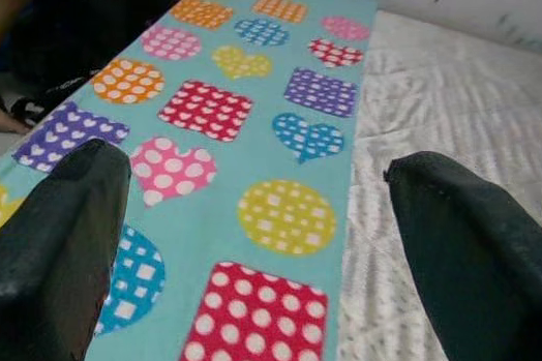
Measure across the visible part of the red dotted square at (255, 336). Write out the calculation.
Real size: about 13.4 cm
Edge pixels: (195, 318), (321, 357)
Size in pixels = sqrt((321 - 195)^2 + (357 - 318)^2) = 132 px
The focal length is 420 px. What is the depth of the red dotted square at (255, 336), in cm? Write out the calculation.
Depth = focal length * real size / size in pixels = 420 * 13.4 / 132 = 42.6 cm
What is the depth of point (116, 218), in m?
0.091
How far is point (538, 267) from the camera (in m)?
0.059
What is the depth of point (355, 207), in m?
0.601
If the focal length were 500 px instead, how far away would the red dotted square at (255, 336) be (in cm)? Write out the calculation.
Depth = focal length * real size / size in pixels = 500 * 13.4 / 132 = 50.8 cm
